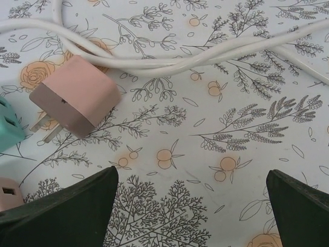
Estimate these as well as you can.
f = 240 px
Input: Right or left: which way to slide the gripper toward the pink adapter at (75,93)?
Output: left
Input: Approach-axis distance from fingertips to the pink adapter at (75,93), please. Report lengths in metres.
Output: about 0.046 m
